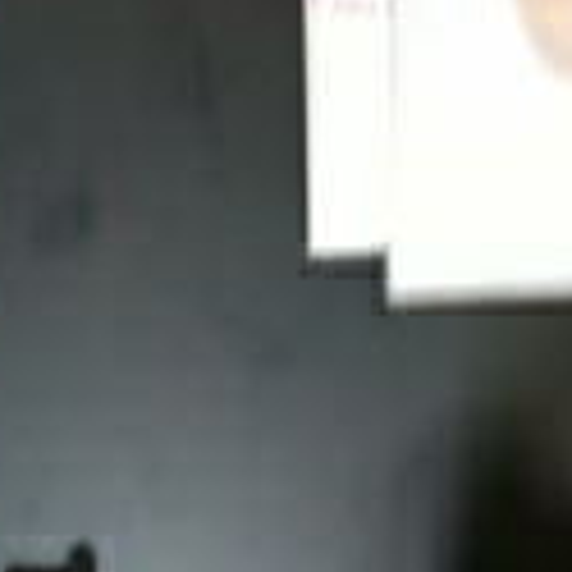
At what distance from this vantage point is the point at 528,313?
0.547 feet

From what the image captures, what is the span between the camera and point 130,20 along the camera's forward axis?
0.161m

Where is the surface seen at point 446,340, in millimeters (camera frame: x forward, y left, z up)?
(170, -38, -8)

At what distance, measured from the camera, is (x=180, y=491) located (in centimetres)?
18.3

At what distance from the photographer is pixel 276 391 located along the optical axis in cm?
17.6

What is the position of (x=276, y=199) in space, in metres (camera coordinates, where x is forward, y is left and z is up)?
(0.166, 0.002, 0.011)

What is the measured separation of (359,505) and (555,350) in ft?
0.173

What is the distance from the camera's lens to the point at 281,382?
0.574 feet

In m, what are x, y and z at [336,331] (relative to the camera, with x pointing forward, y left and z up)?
(0.172, -0.012, -0.006)

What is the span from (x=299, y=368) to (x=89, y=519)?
2.20 inches

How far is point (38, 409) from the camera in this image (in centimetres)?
18.1

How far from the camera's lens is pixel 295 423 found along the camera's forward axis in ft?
0.580

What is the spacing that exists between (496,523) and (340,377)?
0.045 meters

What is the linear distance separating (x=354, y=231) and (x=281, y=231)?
0.017 meters

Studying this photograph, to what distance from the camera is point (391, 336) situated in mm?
171

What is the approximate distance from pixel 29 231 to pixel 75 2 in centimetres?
3.2

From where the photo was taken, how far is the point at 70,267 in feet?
0.568
